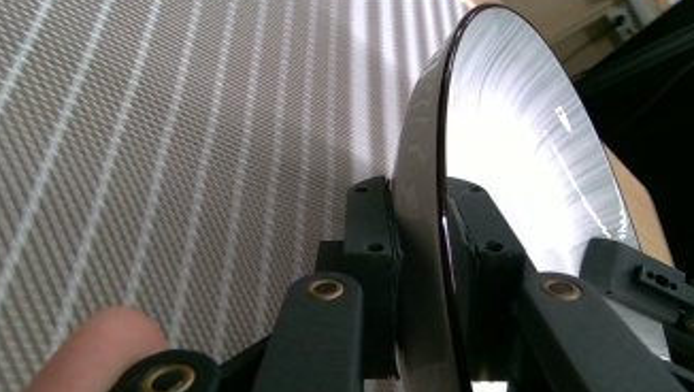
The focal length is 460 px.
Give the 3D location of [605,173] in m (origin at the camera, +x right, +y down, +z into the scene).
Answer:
(0.116, -0.010, 0.201)

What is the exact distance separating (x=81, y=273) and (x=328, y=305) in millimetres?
72

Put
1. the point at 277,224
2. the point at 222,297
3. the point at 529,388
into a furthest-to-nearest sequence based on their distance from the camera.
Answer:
the point at 277,224 → the point at 222,297 → the point at 529,388

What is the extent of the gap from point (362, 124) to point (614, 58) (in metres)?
1.555

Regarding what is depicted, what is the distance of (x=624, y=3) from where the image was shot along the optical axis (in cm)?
160.4

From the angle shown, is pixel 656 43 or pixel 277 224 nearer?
pixel 277 224

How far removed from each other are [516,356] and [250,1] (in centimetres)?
16.3

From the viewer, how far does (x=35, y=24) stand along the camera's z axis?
0.400 feet

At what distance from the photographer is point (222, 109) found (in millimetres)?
155

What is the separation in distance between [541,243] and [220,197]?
131 millimetres

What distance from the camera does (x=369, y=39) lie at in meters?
0.236

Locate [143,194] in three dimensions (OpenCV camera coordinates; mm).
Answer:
(-54, 0, 127)

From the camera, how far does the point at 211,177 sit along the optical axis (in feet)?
0.470

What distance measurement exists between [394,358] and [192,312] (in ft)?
0.216

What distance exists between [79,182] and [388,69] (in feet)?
0.537

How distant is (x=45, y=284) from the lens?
0.344 feet

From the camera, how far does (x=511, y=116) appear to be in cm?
18.3

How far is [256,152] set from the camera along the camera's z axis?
0.159 metres

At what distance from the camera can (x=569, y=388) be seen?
0.173ft

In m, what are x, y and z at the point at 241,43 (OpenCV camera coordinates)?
(-0.038, -0.056, 0.171)

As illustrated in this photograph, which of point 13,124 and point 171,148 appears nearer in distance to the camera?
point 13,124

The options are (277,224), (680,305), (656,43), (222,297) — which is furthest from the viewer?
(656,43)

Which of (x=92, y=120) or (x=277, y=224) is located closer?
(x=92, y=120)
